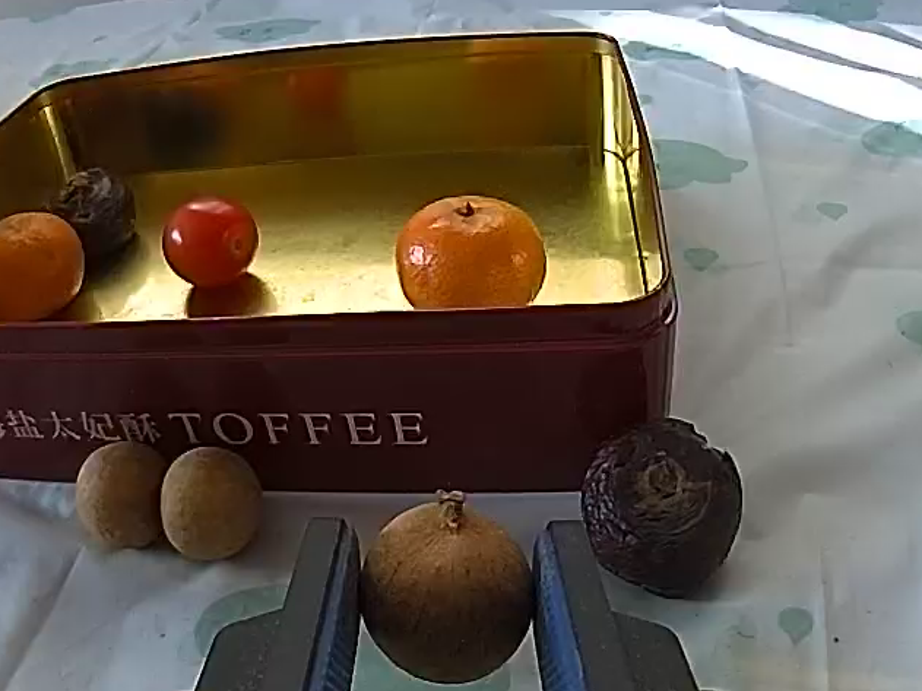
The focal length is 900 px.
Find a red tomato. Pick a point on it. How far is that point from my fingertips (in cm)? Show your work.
Where the fingertips would meet: pixel (453, 567), depth ≈ 12.9 cm
Red tomato: pixel (211, 238), depth ≈ 27.9 cm
Ahead = object depth - fingertip depth = 27.9 - 12.9 = 15.0 cm
Right of the fingertips ≈ -7.6 cm
Down from the fingertips ≈ -6.2 cm
Straight-line distance = √(ahead² + right² + down²) = √(15.0² + (-7.6)² + (-6.2)²) = 17.9 cm
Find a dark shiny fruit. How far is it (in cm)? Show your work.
Position in the image: (656, 495)
Edges: (589, 467), (734, 540)
Size in pixels = √((734 - 589)² + (540 - 467)²) = 162 px
Physical size ≈ 3.4 cm
Distance from the camera = focal length × physical size / size in pixels = 900 × 3.4 / 162 = 18.9 cm
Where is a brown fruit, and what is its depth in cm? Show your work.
Position in the image: (446, 580)
Edges: (378, 537), (515, 649)
Size in pixels = √((515 - 378)² + (649 - 537)²) = 177 px
Physical size ≈ 2.4 cm
Distance from the camera = focal length × physical size / size in pixels = 900 × 2.4 / 177 = 12.2 cm
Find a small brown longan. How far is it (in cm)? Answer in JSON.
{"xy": [122, 475], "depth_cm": 19.6}
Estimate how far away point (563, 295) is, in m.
0.27
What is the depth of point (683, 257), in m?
0.28
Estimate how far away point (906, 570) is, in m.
0.17
